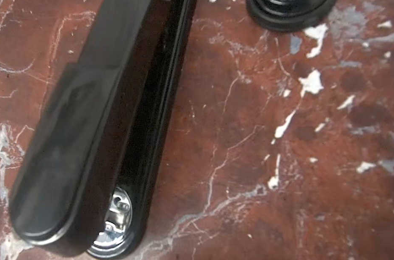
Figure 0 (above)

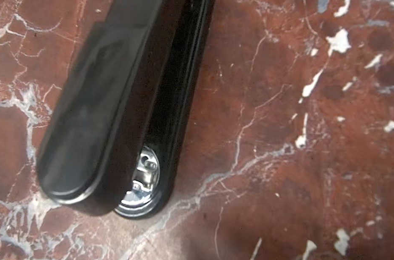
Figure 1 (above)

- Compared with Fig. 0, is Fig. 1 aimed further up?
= no
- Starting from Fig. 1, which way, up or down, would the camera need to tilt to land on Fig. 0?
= up
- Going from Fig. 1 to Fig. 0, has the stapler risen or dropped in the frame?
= dropped
